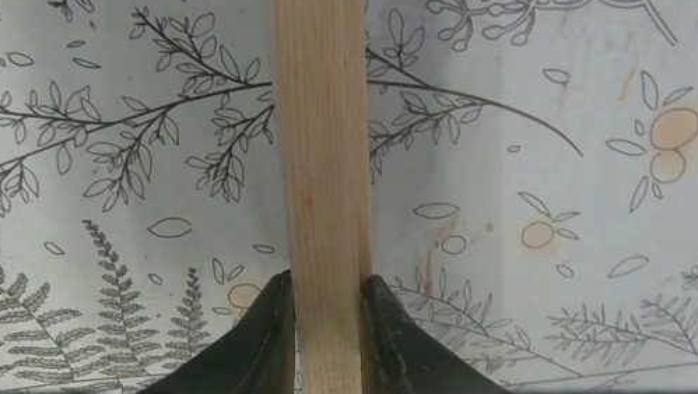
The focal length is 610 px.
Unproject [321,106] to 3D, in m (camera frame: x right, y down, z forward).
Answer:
(-0.006, -0.018, 0.122)

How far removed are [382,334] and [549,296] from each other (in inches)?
3.30

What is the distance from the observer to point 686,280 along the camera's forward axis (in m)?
0.171

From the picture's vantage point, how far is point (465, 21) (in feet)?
0.452

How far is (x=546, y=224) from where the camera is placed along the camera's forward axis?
0.160 metres

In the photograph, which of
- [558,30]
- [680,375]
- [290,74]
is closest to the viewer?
[290,74]

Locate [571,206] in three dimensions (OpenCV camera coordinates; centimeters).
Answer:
(5.8, 0.2, 15.9)

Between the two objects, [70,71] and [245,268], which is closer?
[70,71]

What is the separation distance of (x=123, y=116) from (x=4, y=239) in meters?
0.045

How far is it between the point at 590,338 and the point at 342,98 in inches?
4.25

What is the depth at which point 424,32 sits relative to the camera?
0.138 m

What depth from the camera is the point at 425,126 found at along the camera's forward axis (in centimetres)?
14.6

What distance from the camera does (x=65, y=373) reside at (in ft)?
0.529

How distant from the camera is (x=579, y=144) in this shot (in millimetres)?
152

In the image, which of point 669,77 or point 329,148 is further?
point 669,77

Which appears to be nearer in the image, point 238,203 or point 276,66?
point 276,66

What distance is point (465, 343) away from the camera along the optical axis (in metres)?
0.171

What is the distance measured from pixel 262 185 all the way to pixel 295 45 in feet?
0.133

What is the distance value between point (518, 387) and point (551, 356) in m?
0.014

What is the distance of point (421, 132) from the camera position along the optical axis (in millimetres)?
147

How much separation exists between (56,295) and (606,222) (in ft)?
0.475

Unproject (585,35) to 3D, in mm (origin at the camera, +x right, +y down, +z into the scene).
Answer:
(55, -37, 142)

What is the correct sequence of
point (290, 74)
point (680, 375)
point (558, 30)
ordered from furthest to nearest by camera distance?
point (680, 375) > point (558, 30) > point (290, 74)
